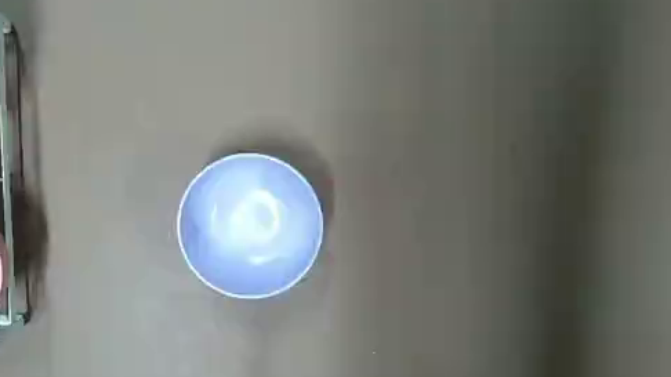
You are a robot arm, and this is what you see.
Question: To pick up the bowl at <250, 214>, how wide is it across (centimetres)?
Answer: 13.8 centimetres

